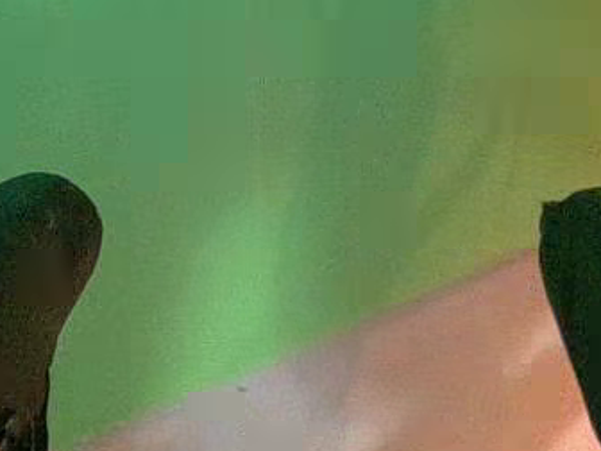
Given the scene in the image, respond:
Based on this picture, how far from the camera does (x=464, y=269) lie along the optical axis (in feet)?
1.26

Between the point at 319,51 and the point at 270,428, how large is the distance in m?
0.23

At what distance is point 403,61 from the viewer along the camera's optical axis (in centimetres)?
26.1

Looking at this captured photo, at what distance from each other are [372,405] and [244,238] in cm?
19.6

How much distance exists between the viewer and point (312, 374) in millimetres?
379

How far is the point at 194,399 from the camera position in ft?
1.12

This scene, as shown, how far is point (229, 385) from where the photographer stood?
348mm

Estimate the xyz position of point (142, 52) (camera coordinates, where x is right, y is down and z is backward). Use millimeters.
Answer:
(-46, -50, -205)

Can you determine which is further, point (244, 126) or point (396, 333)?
point (396, 333)

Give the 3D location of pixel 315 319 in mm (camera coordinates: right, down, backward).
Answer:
(7, 43, -345)

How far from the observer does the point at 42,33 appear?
186mm

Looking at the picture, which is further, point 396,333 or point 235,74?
point 396,333

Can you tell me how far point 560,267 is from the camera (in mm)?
99

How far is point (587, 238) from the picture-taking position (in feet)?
0.30

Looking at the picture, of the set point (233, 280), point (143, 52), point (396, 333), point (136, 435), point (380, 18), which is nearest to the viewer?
point (143, 52)

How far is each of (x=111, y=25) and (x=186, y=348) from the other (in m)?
0.16

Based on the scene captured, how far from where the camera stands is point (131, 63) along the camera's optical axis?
0.21m

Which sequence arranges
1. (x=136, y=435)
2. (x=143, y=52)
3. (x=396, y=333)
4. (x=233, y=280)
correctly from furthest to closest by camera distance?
(x=396, y=333) > (x=136, y=435) > (x=233, y=280) > (x=143, y=52)

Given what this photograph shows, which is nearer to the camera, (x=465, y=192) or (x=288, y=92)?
(x=288, y=92)

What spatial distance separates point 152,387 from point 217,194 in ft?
0.35

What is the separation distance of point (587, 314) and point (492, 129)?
0.766 feet

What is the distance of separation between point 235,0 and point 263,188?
3.12 inches

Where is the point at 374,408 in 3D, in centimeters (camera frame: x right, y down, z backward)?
(4.3, 10.7, -44.4)
